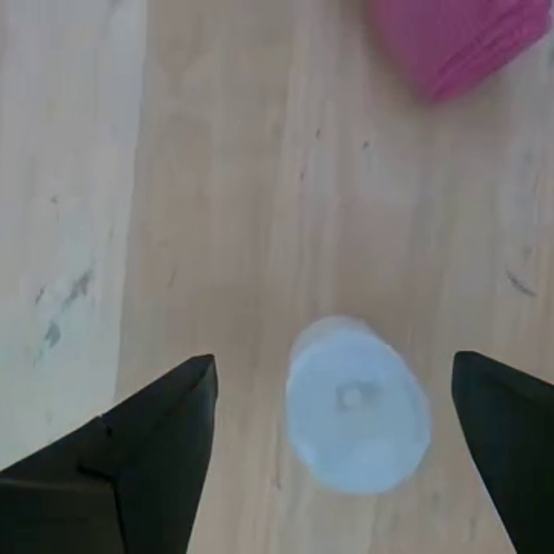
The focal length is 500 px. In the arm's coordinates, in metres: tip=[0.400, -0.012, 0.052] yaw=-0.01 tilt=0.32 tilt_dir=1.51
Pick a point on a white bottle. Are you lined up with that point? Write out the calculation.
White bottle: at (356, 399)
Going straight down, the gripper lands at: (336, 369)
Gap right in the picture ≈ 0.003 m
Gap up in the picture ≈ -0.005 m
Picture right, in the arm's axes = (cos(yaw), sin(yaw)) = (cos(-0.01), sin(-0.01)) = (1.000, -0.010)
Picture up, in the arm's axes = (-sin(yaw), cos(yaw)) = (0.010, 1.000)
Move = gap right × picture right + gap up × picture up = 0.003 × (1.000, -0.010) + (-0.005) × (0.010, 1.000) = (0.003, -0.005) m
Goal = tip + move = (0.400, -0.012) + (0.003, -0.005) = (0.403, -0.017) m
Length of the move = √(0.003² + (-0.005)²) = 0.006 m
Lined up (within 0.02 m)? 0.006 < 0.02, so yes
